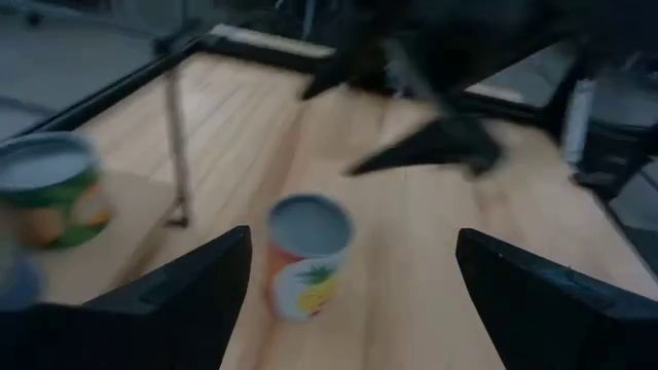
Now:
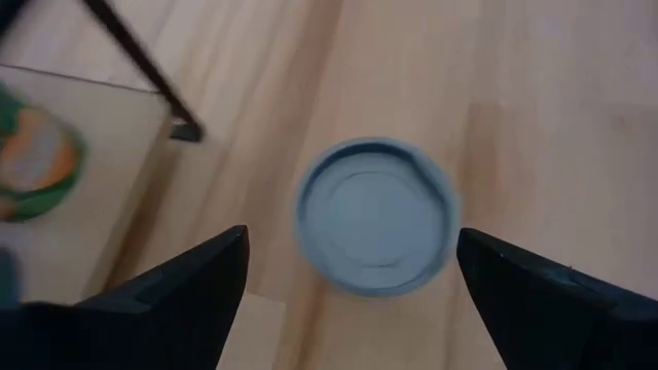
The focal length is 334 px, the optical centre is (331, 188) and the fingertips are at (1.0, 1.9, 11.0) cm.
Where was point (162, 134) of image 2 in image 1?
[165, 216]
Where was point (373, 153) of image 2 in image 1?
[311, 204]
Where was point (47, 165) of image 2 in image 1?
[97, 213]
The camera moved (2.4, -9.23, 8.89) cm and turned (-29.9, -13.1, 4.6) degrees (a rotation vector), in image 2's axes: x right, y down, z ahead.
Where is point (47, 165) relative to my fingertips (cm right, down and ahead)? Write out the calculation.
Same point in image 1: (97, 213)
Lens distortion: small
With the camera's turn undone = (97, 213) rotated by (29.9, 13.1, -4.6) degrees = (179, 52)
Shift in x = 179 - 47 = 132 px
Pixels from centre = 179 - 331 = -152 px
Depth = (focal length * move right - pixels from centre * move ahead) / shift = (334 * 2.4 - (-152) * 8.89) / 132 = (801.6 - (-1351.28)) / 132 = 2152.88 / 132 = 16.3 cm
Right of the camera = (x - centre x) * depth / focal length = (47 - 331) * 16.3 / 334 = -13.9 cm
Down from the camera = (y - centre y) * depth / focal length = (165 - 188) * 16.3 / 334 = -1.1 cm
From the fingertips = (right, down, depth) - fingertips = (-13.9, -1.1, 16.3) - (1.0, 1.9, 11.0) = (-14.9, -3.0, 5.3) cm
Between the fingers? no
